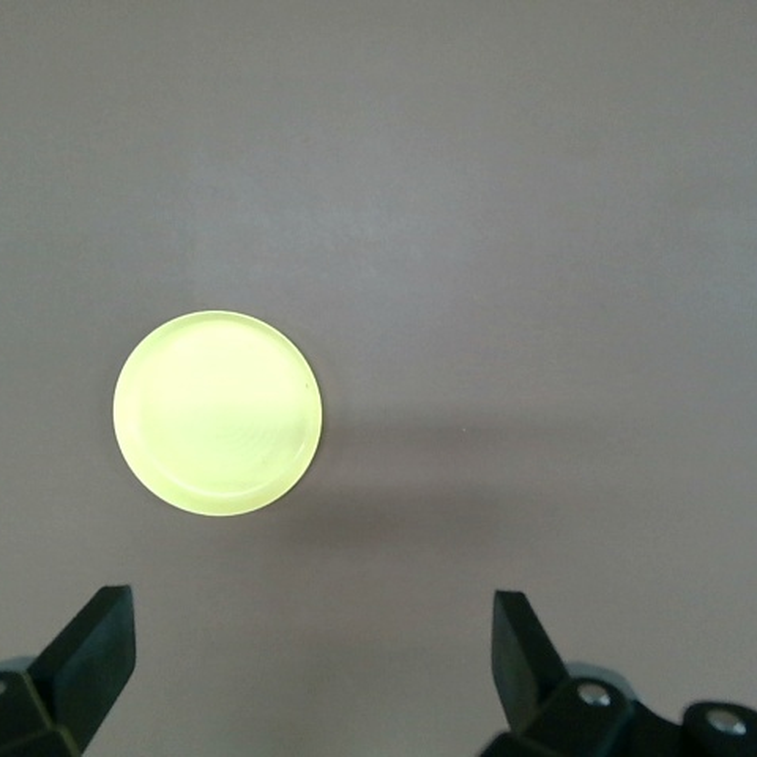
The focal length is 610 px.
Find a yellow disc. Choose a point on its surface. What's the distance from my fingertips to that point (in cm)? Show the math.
Where the fingertips would meet: at (318, 603), depth ~ 16.4 cm
Yellow disc: at (216, 398), depth ~ 55.6 cm
Ahead = object depth - fingertip depth = 55.6 - 16.4 = 39.2 cm
Right of the fingertips ~ -11.8 cm
Down from the fingertips ~ -4.4 cm
Total distance = sqrt(ahead**2 + right**2 + down**2) = sqrt(39.2**2 + (-11.8)**2 + (-4.4)**2) = 41.2 cm
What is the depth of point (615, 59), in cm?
53.5
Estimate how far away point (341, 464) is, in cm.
56.6
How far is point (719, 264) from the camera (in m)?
0.553
